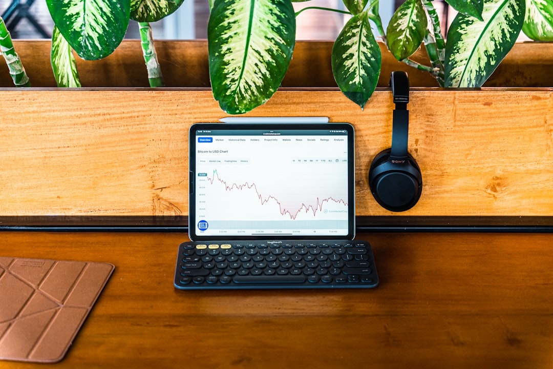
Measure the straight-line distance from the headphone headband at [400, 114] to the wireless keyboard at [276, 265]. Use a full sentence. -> Going straight from the headphone headband at [400, 114] to the wireless keyboard at [276, 265] covers 28.6 centimetres.
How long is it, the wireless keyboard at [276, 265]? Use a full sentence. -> Taking its longest dimension, the wireless keyboard at [276, 265] measures about 27.9 centimetres.
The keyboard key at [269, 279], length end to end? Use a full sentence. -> A ruler laid along the keyboard key at [269, 279] would read about 10.0 centimetres.
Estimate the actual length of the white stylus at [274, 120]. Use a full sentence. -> Measured along its longest side, the white stylus at [274, 120] is about 16.2 centimetres.
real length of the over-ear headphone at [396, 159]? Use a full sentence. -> End to end, the over-ear headphone at [396, 159] spans about 20.7 centimetres.
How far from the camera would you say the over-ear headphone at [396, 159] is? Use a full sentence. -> From the lens, the over-ear headphone at [396, 159] is about 99.5 centimetres away.
